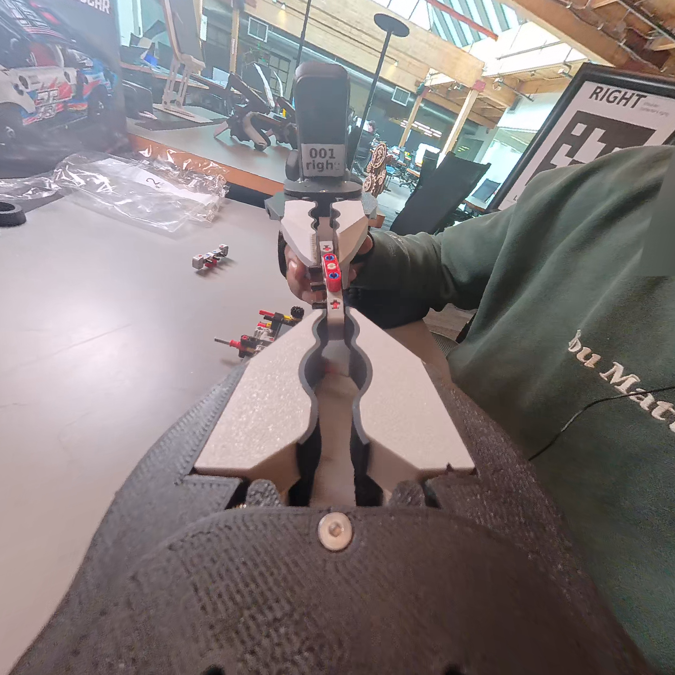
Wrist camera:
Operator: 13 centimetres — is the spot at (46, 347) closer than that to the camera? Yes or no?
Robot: No
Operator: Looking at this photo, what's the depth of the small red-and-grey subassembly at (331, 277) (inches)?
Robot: It's 5.6 inches away.
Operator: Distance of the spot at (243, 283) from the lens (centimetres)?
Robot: About 39.2 centimetres from the camera.
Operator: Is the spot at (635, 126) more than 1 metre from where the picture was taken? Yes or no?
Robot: No
